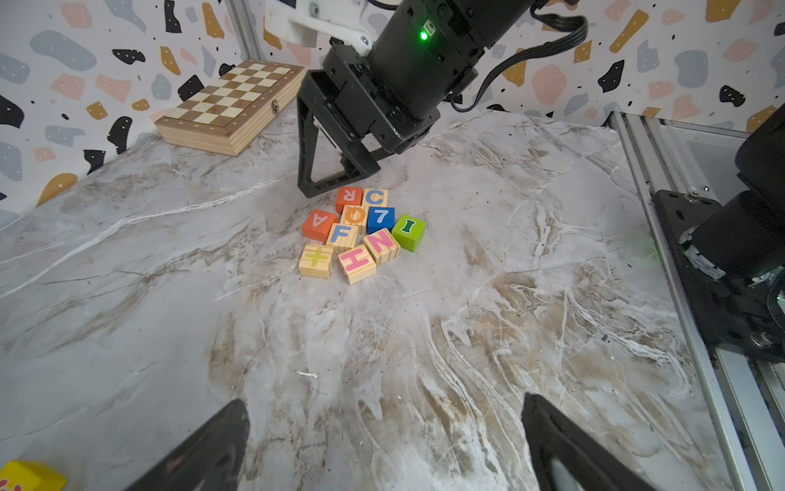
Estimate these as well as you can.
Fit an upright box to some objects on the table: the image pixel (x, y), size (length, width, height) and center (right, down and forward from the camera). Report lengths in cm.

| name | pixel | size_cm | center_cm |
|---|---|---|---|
| wooden letter block | [357, 264] | [3.0, 2.9, 1.5] | [-3.5, 2.1, 27.9] |
| wooden letter block | [316, 261] | [3.1, 2.9, 1.5] | [-7.6, 1.8, 28.0] |
| green letter block | [409, 231] | [3.1, 3.0, 2.0] | [1.8, -0.9, 30.3] |

